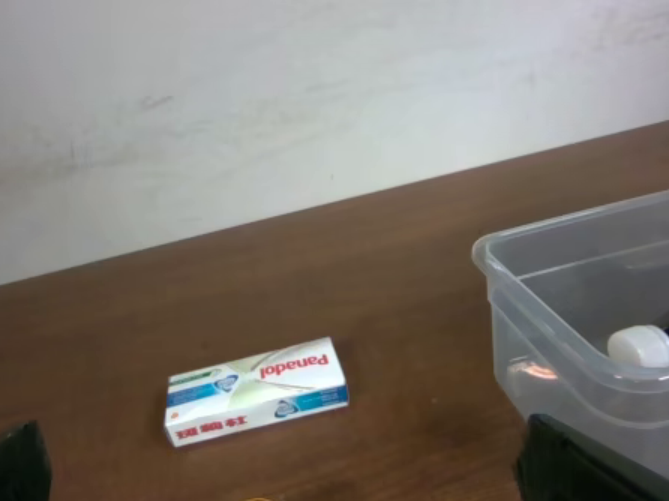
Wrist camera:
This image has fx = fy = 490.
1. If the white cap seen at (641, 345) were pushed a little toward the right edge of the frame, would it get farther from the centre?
yes
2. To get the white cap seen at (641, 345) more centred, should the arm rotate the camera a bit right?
yes
